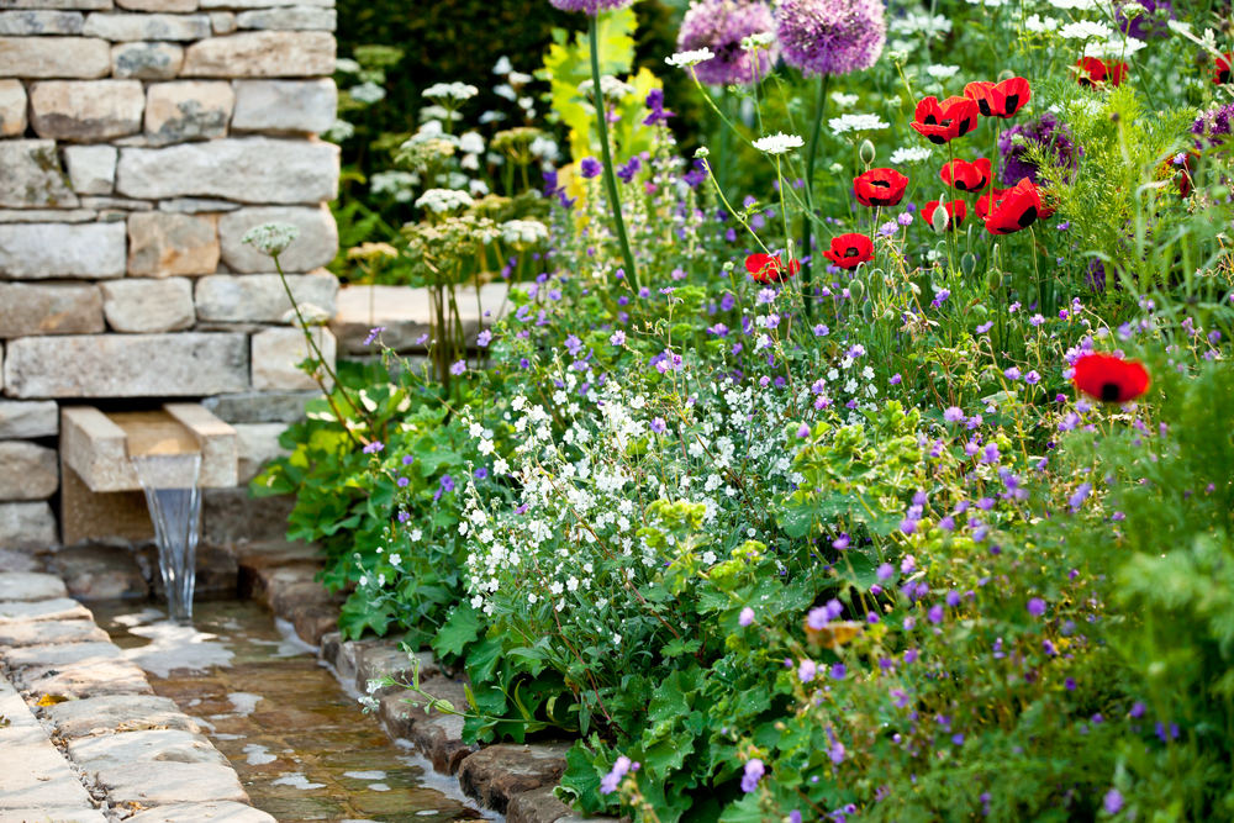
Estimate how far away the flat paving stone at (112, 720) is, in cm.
546.1
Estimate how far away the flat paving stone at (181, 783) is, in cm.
469.9
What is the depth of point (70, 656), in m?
6.297
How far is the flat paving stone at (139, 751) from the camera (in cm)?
506.6
